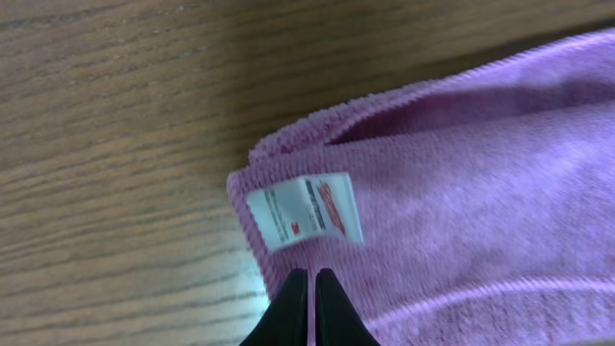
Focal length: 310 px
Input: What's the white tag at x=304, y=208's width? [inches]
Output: 0.9
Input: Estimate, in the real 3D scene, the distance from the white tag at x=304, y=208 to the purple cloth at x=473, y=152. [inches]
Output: 2.6
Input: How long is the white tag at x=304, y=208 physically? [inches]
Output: 1.5
